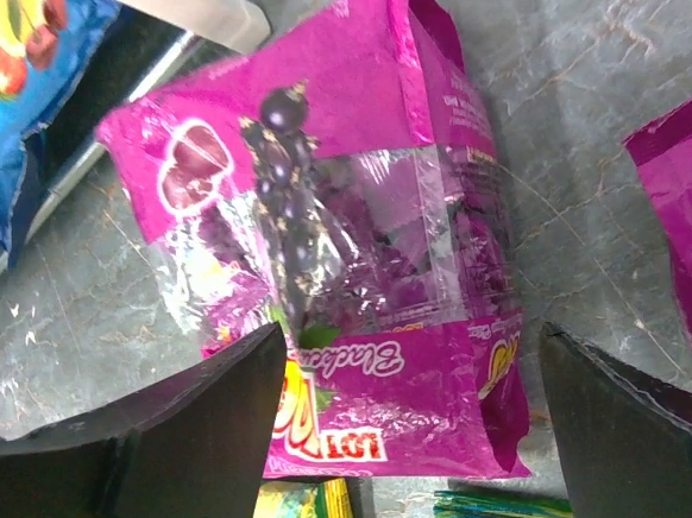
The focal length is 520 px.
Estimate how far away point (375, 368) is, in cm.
14.4
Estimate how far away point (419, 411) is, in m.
0.142
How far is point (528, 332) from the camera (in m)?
0.191
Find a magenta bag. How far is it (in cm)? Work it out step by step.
Location: (308, 166)
Edges: (263, 49), (435, 474)
Span in the image = sqrt((435 - 263)**2 + (474 - 49)**2) = 458 px
True span ~ 13.5 cm
Distance from the camera = focal length * true span / span in the image = 520 * 13.5 / 458 = 15.3 cm
